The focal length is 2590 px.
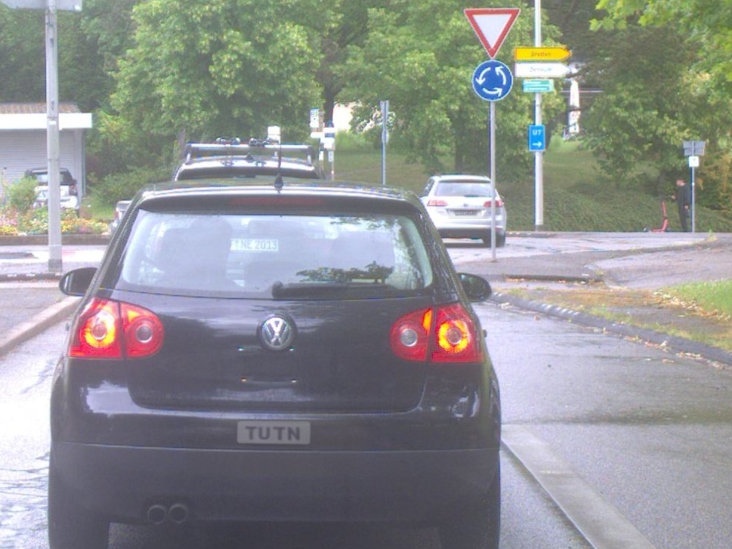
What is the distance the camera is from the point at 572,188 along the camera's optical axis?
3078 inches

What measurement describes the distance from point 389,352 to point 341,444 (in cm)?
38

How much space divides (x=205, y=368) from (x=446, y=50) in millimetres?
66801

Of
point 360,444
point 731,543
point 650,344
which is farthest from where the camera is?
point 650,344

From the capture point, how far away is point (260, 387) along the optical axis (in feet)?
30.2

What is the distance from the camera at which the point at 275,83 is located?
72.4 m

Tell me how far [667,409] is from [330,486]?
26.4ft

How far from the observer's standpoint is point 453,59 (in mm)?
75217

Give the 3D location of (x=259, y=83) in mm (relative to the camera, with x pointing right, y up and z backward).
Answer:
(-2962, 5278, -71712)

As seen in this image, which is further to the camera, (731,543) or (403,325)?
(731,543)

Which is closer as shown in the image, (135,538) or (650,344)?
(135,538)

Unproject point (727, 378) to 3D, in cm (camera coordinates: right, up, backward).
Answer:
(273, -78, -1973)

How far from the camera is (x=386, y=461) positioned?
359 inches

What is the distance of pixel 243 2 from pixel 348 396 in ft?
207

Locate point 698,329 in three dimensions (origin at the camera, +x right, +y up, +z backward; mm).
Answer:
(2962, -484, -23283)

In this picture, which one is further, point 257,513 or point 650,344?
point 650,344

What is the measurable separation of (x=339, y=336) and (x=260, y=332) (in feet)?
0.94

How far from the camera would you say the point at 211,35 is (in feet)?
235

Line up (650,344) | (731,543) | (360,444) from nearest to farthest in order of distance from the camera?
(360,444)
(731,543)
(650,344)

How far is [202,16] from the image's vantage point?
71.5m

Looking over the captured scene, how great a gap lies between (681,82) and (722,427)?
64717 mm

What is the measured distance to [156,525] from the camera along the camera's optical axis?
31.4 ft

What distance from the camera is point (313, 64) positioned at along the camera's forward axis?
236 ft
